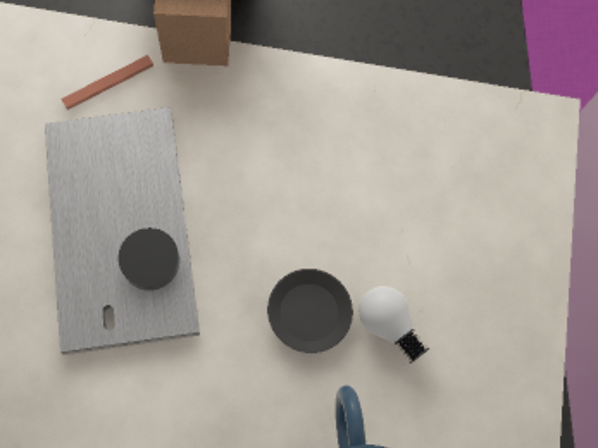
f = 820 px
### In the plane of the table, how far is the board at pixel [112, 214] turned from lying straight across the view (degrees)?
80

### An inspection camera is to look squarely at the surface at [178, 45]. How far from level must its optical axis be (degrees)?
0

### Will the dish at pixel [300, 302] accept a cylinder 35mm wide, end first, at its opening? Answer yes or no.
Yes

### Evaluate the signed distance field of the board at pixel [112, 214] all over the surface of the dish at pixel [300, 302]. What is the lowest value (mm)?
47

